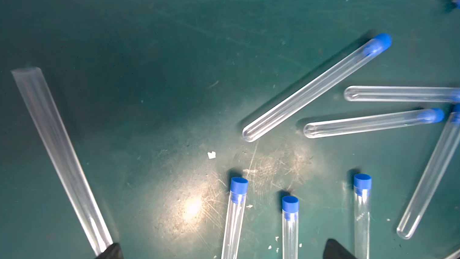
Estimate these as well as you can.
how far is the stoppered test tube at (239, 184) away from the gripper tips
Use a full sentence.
Measured at the fingertips, my distance to the stoppered test tube at (239, 184) is 89 millimeters.
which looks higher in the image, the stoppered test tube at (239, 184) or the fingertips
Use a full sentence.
In the image, the stoppered test tube at (239, 184) appears higher than the fingertips.
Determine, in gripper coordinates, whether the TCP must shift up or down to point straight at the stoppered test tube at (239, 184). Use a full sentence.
In gripper coordinates, the vertical direction toward the stoppered test tube at (239, 184) is down.
